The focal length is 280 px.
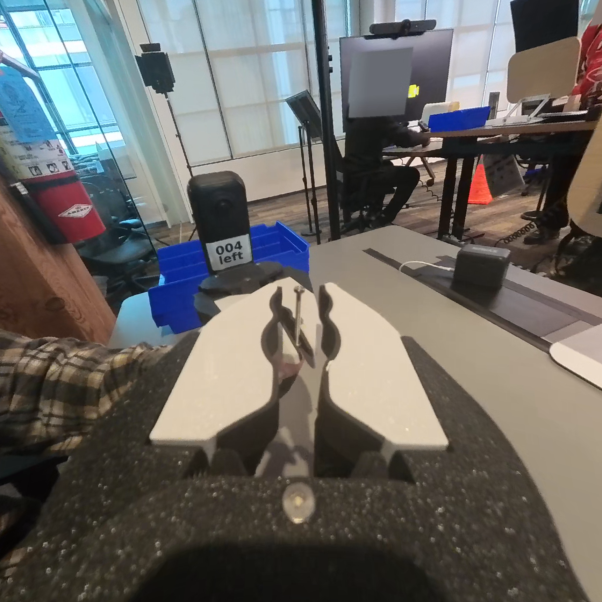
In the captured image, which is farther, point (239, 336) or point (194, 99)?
point (194, 99)

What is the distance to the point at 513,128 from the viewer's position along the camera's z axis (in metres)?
1.475

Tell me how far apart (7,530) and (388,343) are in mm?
451

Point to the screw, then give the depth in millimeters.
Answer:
(297, 317), 151 millimeters

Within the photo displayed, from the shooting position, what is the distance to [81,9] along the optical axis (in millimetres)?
3162

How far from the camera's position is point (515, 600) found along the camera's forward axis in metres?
0.038

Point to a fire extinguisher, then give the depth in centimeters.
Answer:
(70,204), 60.9 centimeters

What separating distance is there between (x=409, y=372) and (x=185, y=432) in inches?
2.39

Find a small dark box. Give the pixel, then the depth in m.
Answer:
[480, 266], 0.486 m

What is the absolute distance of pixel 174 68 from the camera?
157.66 inches

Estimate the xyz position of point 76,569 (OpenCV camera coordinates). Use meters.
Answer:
(-0.033, 0.039, 0.040)

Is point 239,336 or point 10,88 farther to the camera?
point 10,88

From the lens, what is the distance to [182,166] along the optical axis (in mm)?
4395

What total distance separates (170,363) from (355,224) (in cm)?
285.3

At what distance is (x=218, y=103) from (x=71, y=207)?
4.718 metres

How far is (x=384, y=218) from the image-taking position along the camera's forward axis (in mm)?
2655

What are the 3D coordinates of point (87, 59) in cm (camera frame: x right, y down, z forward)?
(-260.4, -292.9, 351.4)

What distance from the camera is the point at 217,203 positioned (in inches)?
9.02

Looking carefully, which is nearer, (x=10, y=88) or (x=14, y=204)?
(x=10, y=88)

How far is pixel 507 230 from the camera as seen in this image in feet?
8.487
